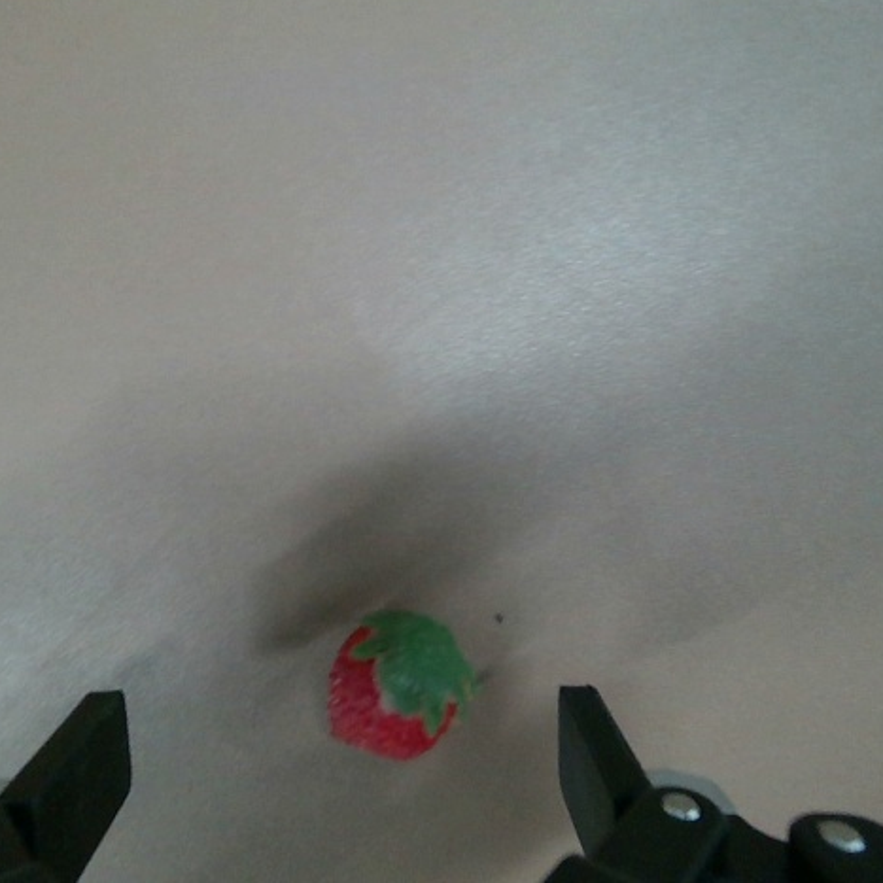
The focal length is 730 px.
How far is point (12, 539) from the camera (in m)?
0.185
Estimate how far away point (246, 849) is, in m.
0.188
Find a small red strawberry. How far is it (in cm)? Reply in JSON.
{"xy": [401, 679], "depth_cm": 15.9}
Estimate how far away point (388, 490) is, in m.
0.180
